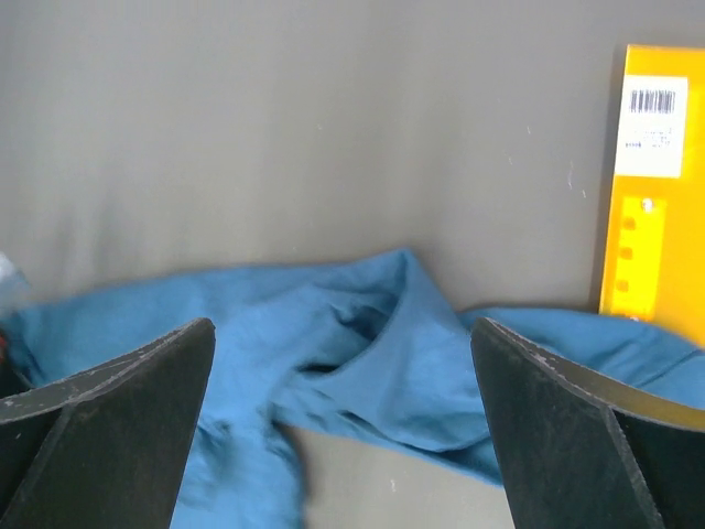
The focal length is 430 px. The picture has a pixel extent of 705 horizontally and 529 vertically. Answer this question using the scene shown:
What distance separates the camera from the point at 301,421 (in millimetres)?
371

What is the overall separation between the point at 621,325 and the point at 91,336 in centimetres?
45.2

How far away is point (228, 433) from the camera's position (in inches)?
14.94

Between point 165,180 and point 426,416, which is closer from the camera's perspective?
point 426,416

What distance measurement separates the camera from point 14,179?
455mm

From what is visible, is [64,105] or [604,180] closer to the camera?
[604,180]

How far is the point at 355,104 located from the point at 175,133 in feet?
0.585

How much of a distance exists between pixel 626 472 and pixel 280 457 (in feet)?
1.142

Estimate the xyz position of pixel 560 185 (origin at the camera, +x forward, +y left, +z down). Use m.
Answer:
(0.341, -0.165, -0.066)

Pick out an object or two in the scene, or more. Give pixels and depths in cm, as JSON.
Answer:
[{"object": "yellow ruler", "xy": [646, 187], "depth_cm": 32.0}]

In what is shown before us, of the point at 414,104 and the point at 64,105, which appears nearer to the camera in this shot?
the point at 414,104

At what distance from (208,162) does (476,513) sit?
0.388m

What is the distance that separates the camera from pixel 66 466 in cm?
7.1

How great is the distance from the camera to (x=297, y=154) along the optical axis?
1.275ft

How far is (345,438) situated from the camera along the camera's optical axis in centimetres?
37.6

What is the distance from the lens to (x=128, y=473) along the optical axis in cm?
9.1

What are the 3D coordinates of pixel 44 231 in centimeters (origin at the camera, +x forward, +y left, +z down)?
(44.4, 32.1, -3.8)

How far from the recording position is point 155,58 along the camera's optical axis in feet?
1.387
